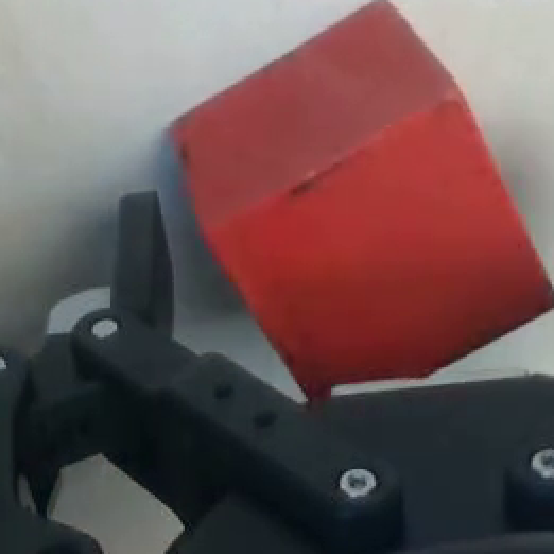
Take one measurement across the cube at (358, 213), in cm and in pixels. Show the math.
Physical span ≈ 4.7 cm
Opposite edges: (236, 284), (485, 142)
Span in the image = √((485 − 236)² + (284 − 142)²) = 287 px
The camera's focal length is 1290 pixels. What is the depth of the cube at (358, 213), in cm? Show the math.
Distance from the camera = focal length × physical span ÷ span in the image = 1290 × 4.7 ÷ 287 = 21.1 cm
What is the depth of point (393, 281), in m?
0.224
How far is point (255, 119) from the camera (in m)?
0.235
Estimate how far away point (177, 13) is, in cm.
24.0
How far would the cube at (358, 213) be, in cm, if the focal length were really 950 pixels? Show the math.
Distance from the camera = focal length × physical span ÷ span in the image = 950 × 4.7 ÷ 287 = 15.6 cm
